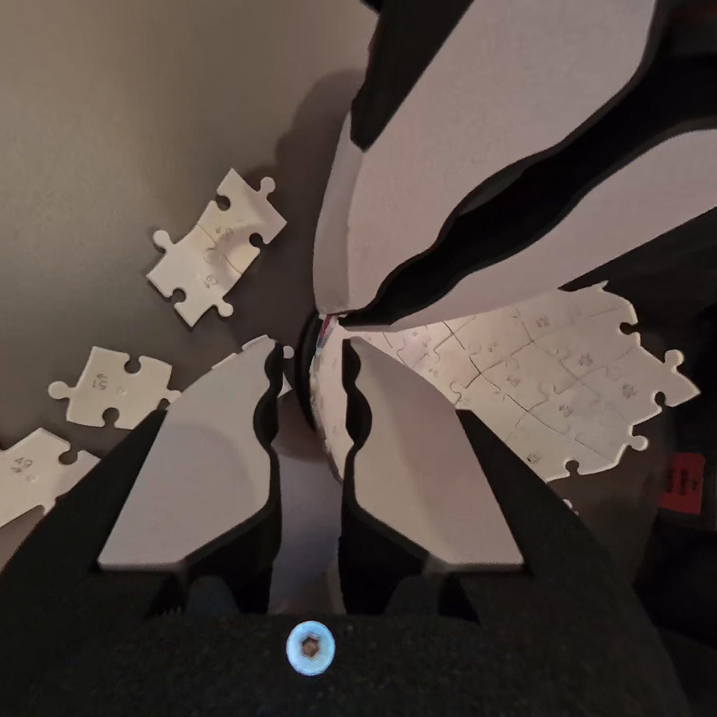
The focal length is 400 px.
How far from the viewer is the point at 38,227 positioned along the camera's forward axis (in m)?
0.119

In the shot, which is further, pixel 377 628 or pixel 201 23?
pixel 201 23

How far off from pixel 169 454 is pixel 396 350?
0.130 m

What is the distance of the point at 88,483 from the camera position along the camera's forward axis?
0.226 ft

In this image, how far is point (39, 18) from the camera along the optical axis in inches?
4.62

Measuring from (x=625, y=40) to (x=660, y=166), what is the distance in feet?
0.076

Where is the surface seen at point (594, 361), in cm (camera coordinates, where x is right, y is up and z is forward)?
(9.6, -0.2, 17.6)

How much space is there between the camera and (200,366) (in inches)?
5.90

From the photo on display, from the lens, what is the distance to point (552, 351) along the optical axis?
18.6cm

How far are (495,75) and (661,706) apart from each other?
0.276 feet

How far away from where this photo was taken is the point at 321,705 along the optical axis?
4.3 centimetres

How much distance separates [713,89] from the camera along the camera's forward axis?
2.72 inches

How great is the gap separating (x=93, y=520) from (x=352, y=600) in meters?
0.168

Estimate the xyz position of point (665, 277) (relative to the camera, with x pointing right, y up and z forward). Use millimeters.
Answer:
(200, 53, 289)

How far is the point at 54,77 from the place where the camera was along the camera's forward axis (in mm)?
120

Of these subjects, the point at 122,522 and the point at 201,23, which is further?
the point at 201,23

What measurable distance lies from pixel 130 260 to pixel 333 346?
0.259 feet

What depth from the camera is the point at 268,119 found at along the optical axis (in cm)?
16.2

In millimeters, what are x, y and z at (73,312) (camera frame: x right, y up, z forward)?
(-97, 16, 125)

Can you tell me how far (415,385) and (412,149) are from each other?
55mm
